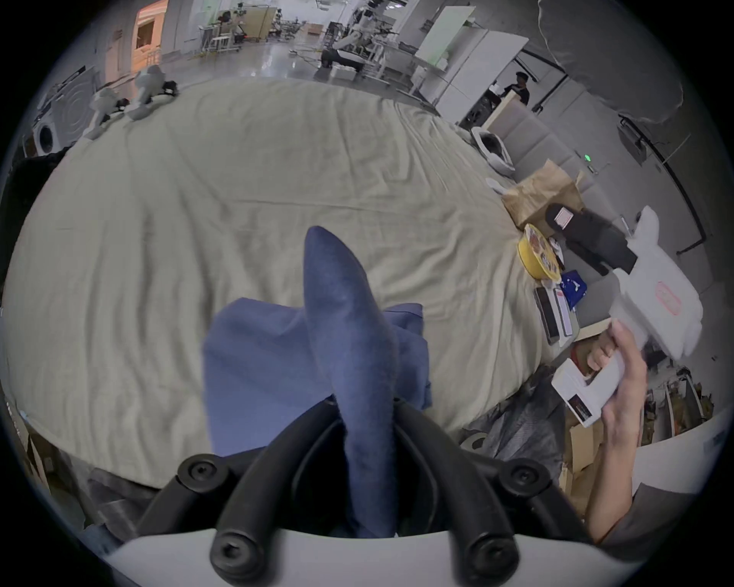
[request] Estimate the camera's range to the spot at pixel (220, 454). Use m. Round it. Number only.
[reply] 0.14
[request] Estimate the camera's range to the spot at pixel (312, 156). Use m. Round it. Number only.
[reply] 0.33
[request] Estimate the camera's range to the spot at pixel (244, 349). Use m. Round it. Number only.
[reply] 0.19
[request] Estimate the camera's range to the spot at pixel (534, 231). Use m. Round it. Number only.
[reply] 0.49
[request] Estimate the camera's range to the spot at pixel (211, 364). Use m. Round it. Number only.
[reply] 0.17
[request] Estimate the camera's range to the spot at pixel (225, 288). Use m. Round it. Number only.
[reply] 0.20
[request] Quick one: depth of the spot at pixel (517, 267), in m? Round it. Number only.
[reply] 0.46
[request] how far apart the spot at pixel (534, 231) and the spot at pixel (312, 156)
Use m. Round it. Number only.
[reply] 0.61
